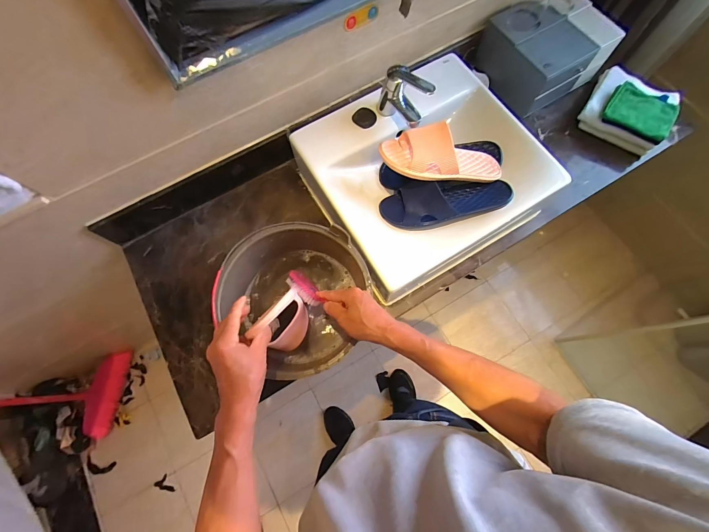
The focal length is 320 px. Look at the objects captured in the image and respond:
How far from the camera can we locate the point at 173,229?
80.3 cm

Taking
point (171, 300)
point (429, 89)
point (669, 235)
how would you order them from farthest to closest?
point (669, 235), point (171, 300), point (429, 89)

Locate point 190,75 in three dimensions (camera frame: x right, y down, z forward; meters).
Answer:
(-0.264, -0.308, 0.514)

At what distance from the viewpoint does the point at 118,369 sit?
1.39 metres

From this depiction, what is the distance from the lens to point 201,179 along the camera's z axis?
77.8 cm

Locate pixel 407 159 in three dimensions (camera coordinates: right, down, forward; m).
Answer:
(0.106, -0.213, 0.637)

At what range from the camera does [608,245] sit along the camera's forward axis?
4.144 feet

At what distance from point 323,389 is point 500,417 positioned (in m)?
1.08

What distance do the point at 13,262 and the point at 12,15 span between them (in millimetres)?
965

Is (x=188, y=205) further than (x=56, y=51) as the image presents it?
Yes

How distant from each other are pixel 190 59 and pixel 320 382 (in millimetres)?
1213

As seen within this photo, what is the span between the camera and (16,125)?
1.593 ft

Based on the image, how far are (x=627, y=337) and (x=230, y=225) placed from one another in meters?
1.51

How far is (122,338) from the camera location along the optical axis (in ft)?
4.53

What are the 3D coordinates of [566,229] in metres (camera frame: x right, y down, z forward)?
(0.921, -0.159, 1.385)

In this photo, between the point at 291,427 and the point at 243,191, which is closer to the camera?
the point at 243,191

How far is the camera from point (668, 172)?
39.06 inches

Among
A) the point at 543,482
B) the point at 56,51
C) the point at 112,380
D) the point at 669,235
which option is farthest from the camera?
the point at 112,380

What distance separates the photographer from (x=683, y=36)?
2.438 feet

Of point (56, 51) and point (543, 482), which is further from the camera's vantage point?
point (56, 51)

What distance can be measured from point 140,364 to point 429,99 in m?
1.57

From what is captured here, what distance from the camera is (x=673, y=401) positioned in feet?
3.80

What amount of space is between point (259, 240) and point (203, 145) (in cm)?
29.4
